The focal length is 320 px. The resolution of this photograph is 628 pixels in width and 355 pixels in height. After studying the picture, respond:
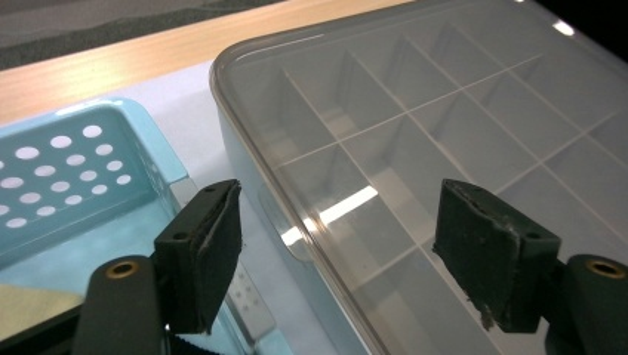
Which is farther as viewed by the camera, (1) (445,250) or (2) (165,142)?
(2) (165,142)

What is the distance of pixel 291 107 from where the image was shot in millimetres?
217

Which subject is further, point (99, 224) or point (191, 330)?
point (99, 224)

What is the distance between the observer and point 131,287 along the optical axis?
61 millimetres

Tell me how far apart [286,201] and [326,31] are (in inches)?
5.81

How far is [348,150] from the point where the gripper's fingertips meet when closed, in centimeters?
9.7

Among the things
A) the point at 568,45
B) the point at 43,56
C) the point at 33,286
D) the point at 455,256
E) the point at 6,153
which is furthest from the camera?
the point at 43,56

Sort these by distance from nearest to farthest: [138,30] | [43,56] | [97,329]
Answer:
[97,329] < [43,56] < [138,30]

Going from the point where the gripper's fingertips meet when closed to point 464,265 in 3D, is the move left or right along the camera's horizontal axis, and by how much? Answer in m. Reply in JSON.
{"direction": "right", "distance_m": 0.030}

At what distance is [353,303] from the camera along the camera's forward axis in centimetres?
13.6

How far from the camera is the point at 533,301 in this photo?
0.221ft

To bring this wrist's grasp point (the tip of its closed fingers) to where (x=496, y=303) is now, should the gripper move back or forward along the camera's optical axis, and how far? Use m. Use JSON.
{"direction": "back", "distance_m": 0.042}

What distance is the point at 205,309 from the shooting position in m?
0.071

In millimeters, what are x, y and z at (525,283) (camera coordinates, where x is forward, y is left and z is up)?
(66, -44, -22)

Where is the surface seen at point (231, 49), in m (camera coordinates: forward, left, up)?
(0.201, 0.052, 0.080)

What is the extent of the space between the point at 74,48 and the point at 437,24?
4.439 ft

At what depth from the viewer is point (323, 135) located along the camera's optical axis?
0.209m

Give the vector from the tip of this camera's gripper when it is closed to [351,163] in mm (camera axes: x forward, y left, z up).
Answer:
(88, -14, 16)

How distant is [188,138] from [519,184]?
247mm

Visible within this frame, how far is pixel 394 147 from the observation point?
0.708 ft

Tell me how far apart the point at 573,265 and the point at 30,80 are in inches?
15.65

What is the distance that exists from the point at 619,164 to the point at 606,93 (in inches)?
2.83

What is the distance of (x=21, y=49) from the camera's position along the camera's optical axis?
3.647ft

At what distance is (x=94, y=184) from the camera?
0.651 feet

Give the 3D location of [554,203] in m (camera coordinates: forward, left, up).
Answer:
(0.212, -0.160, -0.017)

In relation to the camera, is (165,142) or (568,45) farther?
(568,45)

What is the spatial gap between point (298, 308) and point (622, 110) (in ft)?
0.969
